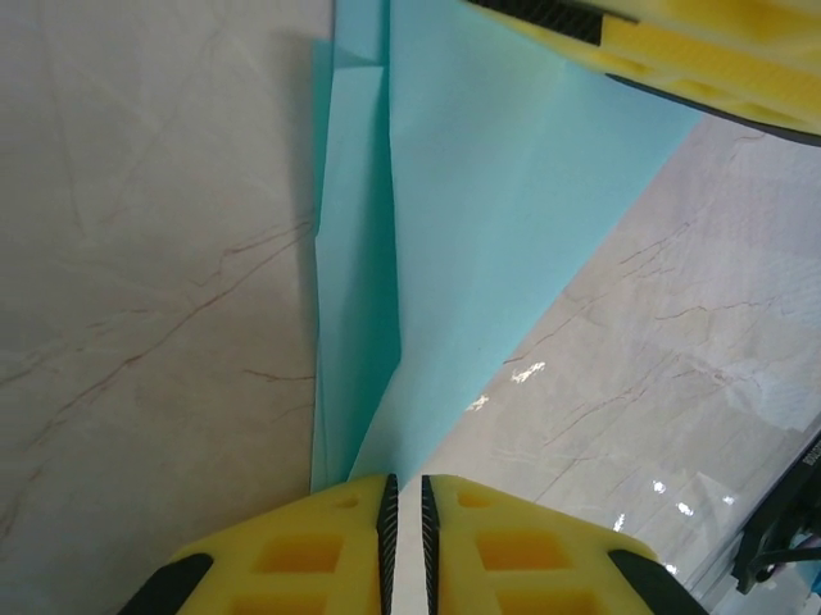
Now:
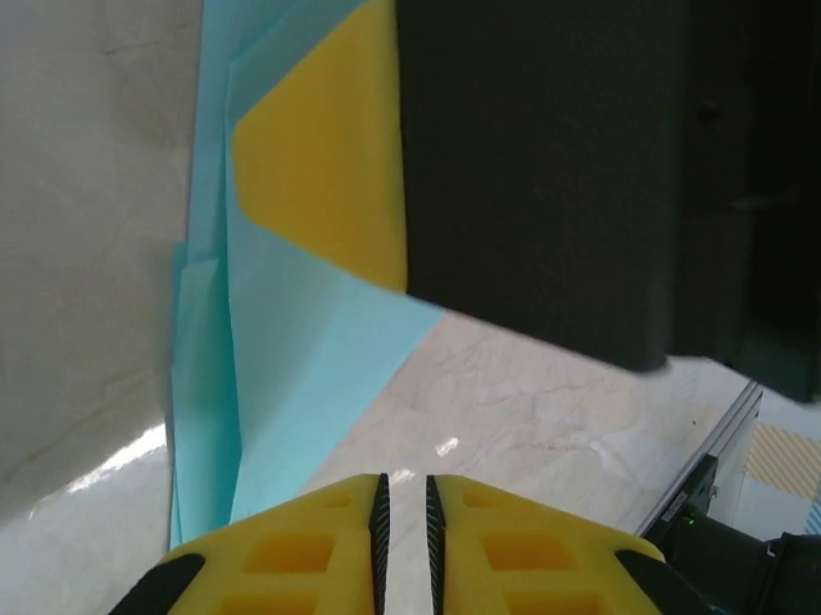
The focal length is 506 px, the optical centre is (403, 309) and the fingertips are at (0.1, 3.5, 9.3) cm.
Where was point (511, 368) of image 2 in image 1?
[696, 273]
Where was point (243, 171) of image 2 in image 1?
out of view
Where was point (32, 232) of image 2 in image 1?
out of view
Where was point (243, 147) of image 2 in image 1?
out of view
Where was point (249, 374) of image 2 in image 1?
[413, 254]
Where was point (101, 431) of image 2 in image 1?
[222, 326]
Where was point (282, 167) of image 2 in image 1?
out of view
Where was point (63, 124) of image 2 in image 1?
out of view
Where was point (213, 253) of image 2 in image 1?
[376, 59]
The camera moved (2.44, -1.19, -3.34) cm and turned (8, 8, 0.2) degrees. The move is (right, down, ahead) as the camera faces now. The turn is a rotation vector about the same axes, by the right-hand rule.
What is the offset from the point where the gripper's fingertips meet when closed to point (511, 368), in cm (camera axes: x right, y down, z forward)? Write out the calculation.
Same point in image 1: (696, 273)
Lens distortion: small
Corrected for the turn = (696, 273) rotated by (-8, -8, -0.2) degrees = (608, 343)
Parallax in x = 608 - 511 = 97 px
Pixels from centre = 608 - 403 = 205 px
Depth = (focal length * move right - pixels from centre * move ahead) / parallax = (506 * 2.44 - 205 * (-3.34)) / 97 = (1234.64 - (-684.7)) / 97 = 1919.34 / 97 = 19.8 cm
Right of the camera = (x - centre x) * depth / focal length = (511 - 403) * 19.8 / 506 = 4.2 cm
Down from the camera = (y - centre y) * depth / focal length = (368 - 309) * 19.8 / 506 = 2.3 cm
From the fingertips = (right, down, depth) - fingertips = (4.2, 2.3, 19.8) - (0.1, 3.5, 9.3) = (4.1, -1.2, 10.5) cm
Between the fingers? no
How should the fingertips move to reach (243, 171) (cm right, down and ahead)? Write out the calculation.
Same point in image 1: out of view, so can't triangulate
Depth by eye ≈ 8.3 cm
Right of the camera = (x - centre x) * depth / focal length = (243 - 403) * 8.3 / 506 = -2.6 cm
Down from the camera = (y - centre y) * depth / focal length = (171 - 309) * 8.3 / 506 = -2.3 cm
From the fingertips = (right, down, depth) - fingertips = (-2.6, -2.3, 8.3) - (0.1, 3.5, 9.3) = (-2.7, -5.8, -1.0) cm
Between the fingers? no
